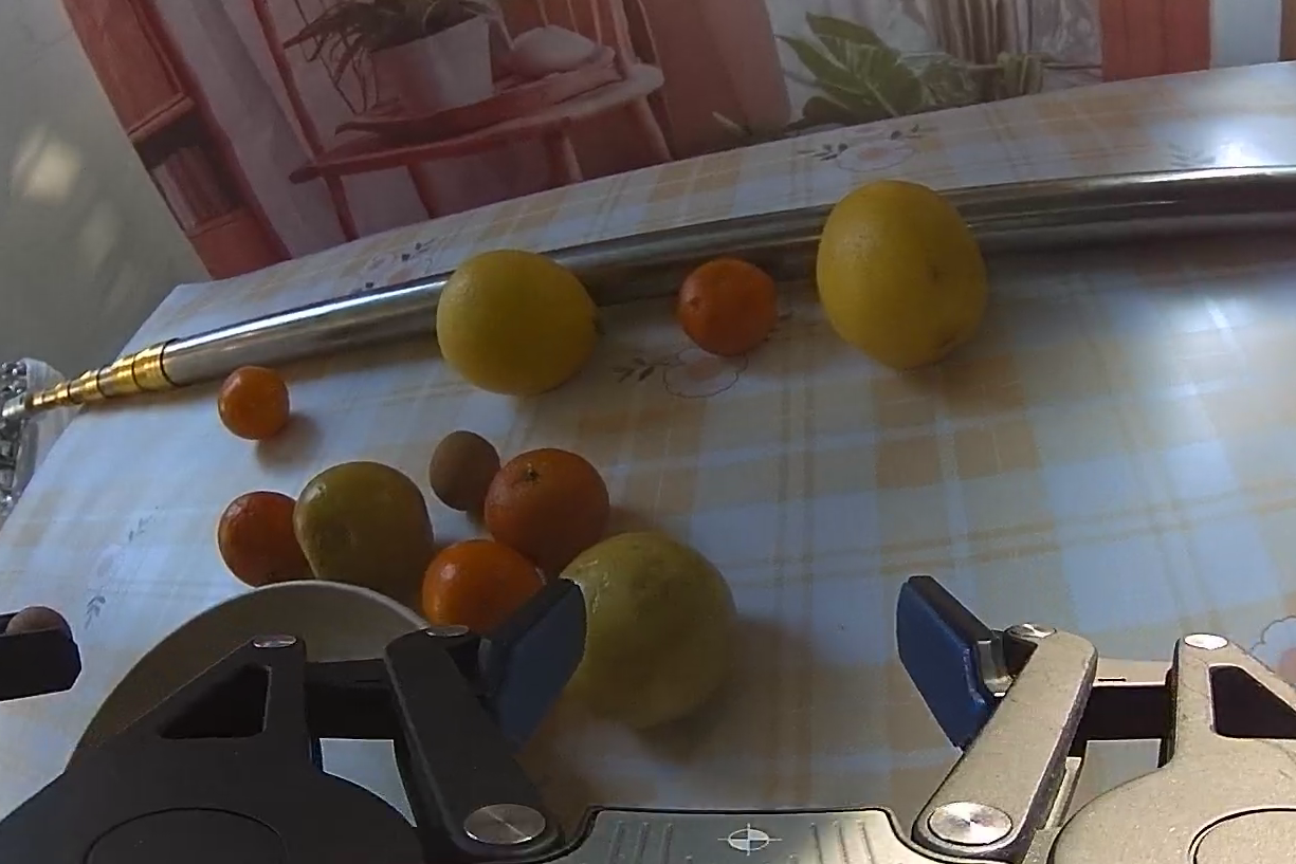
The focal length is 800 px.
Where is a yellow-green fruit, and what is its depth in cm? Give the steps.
Location: (901, 276)
Edge pixels: (869, 183), (929, 363)
Size in pixels = √((929 − 869)² + (363 − 183)²) = 190 px
Actual size ≈ 5.9 cm
Distance from the camera = focal length × actual size / size in pixels = 800 × 5.9 / 190 = 24.8 cm
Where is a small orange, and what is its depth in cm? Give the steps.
Location: (725, 310)
Edge pixels: (682, 285), (771, 329)
Size in pixels = √((771 − 682)² + (329 − 285)²) = 99 px
Actual size ≈ 3.5 cm
Distance from the camera = focal length × actual size / size in pixels = 800 × 3.5 / 99 = 28.3 cm
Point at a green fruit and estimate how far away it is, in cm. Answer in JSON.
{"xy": [361, 519], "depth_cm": 21.9}
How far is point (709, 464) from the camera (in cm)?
25.2
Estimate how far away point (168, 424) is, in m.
0.375
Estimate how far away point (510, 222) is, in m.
0.429
